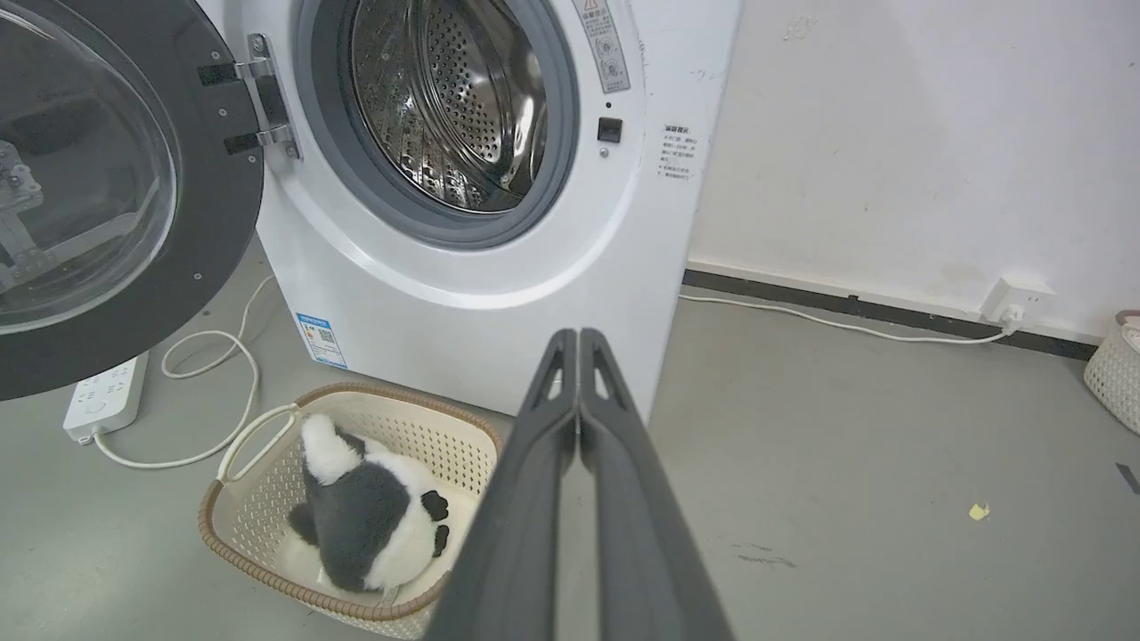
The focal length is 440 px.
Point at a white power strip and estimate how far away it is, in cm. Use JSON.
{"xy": [104, 399], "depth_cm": 70.4}
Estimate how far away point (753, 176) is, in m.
0.886
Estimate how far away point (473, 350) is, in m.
0.631
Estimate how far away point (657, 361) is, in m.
0.538
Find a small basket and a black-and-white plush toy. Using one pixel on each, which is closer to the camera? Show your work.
Small basket: pixel (433, 433), depth ≈ 58.2 cm
Black-and-white plush toy: pixel (370, 515), depth ≈ 47.3 cm
Comparison: 47.3 < 58.2
Answer: black-and-white plush toy
